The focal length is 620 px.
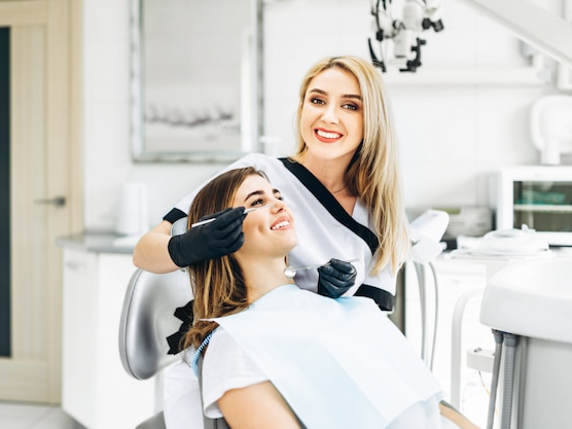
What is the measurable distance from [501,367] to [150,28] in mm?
2542

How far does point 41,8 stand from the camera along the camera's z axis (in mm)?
3162

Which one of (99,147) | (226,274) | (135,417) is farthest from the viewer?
(99,147)

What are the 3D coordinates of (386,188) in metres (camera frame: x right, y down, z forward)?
(0.23, -0.06, 1.43)

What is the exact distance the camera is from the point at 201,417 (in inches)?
46.5

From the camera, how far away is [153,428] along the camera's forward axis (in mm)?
1313

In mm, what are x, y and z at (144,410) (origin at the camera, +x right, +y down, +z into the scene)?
(-582, 808, 2566)

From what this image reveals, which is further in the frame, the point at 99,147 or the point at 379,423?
the point at 99,147

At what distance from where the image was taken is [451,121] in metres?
2.91

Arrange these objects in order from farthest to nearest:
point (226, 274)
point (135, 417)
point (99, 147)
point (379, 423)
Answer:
point (99, 147), point (135, 417), point (226, 274), point (379, 423)

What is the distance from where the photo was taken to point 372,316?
126 cm

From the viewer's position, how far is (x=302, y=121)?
1.41m

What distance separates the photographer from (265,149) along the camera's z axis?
118 inches

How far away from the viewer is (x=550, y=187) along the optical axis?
2.52 metres

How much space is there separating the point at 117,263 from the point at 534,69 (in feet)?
6.50

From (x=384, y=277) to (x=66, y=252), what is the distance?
179 cm

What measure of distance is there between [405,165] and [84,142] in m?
1.61

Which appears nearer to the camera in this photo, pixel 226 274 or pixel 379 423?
pixel 379 423

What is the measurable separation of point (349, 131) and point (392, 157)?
14 centimetres

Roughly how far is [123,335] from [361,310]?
0.51 meters

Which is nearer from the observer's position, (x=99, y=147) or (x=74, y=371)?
(x=74, y=371)

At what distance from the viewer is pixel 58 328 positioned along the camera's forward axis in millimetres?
3201

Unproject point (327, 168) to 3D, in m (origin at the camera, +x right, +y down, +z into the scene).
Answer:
(0.10, -0.11, 1.46)
